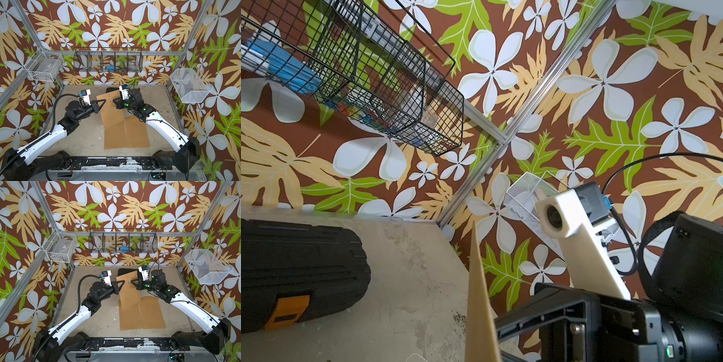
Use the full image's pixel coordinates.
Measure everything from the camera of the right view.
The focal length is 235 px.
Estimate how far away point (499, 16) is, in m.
0.518
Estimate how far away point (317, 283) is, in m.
0.329
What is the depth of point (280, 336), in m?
0.310
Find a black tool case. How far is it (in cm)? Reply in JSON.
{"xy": [241, 276], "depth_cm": 27.6}
